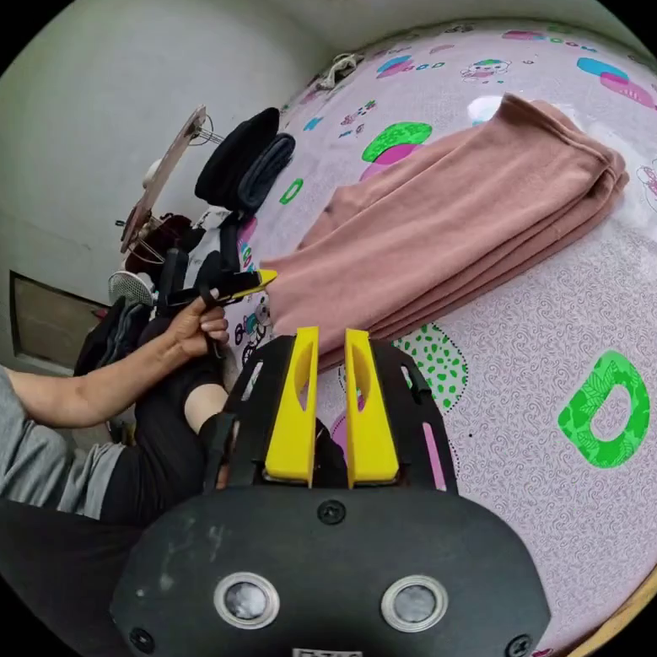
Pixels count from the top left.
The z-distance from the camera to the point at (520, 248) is 16.9 cm.
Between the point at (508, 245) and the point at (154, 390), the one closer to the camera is the point at (508, 245).
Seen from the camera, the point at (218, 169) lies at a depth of 57.3 cm.
